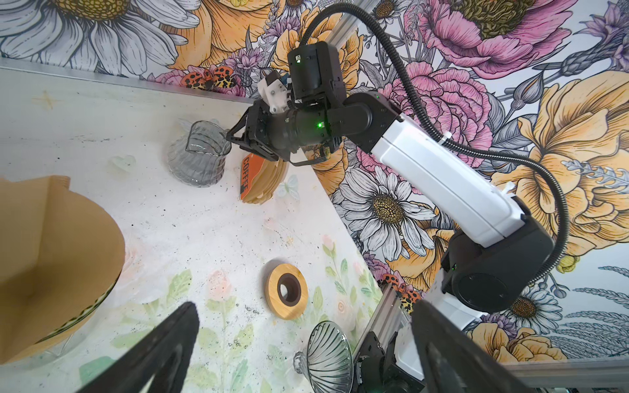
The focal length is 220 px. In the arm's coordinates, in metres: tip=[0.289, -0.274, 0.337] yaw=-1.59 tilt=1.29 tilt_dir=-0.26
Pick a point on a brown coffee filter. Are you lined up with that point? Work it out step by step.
Brown coffee filter: at (58, 244)
Where the gripper would land if lowered vertically: (139, 376)
Offset right in the image ≈ -0.114 m
Offset up in the image ≈ 0.062 m
Image right, in the arm's axes = (cos(yaw), sin(yaw)) = (cos(-1.59), sin(-1.59)) = (-0.019, -1.000)
Image up, in the arm's axes = (-sin(yaw), cos(yaw)) = (1.000, -0.019)
Move = offset right × image right + offset up × image up = -0.114 × (-0.019, -1.000) + 0.062 × (1.000, -0.019) = (0.064, 0.113) m
Target = tip + move = (0.289, -0.274) + (0.064, 0.113) = (0.353, -0.161) m
Distance to move = √(0.064² + 0.113²) = 0.130 m
Lined up (within 0.02 m)? 0.130 ≥ 0.02, so no
